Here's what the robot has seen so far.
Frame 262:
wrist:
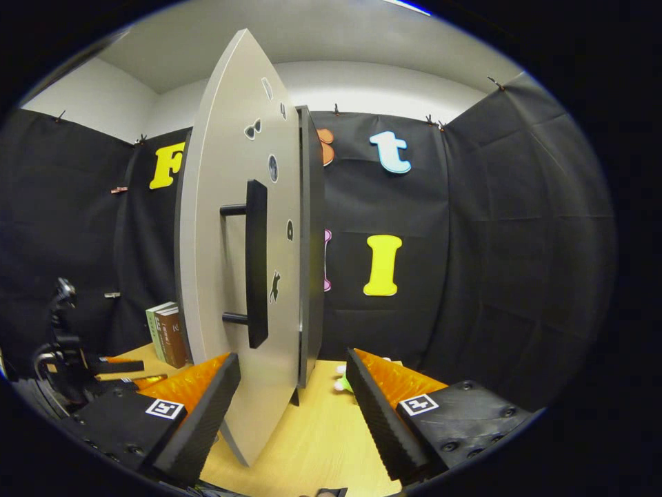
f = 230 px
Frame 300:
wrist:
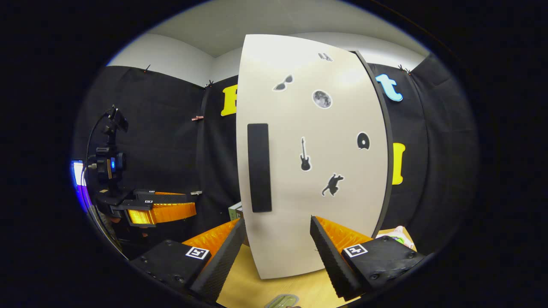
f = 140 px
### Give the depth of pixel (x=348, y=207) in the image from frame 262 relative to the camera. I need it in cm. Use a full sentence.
Pixel (x=348, y=207) in the image from frame 262 has a depth from the camera of 102.2 centimetres.

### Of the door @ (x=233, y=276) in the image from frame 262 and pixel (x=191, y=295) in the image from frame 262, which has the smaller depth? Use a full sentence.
Of the door @ (x=233, y=276) in the image from frame 262 and pixel (x=191, y=295) in the image from frame 262, the one in front from the camera's view is pixel (x=191, y=295) in the image from frame 262.

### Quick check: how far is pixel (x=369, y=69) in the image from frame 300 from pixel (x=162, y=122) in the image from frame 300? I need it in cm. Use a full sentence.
From pixel (x=369, y=69) in the image from frame 300 to pixel (x=162, y=122) in the image from frame 300 it is 137.9 centimetres.

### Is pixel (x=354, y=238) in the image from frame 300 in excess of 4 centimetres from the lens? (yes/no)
yes

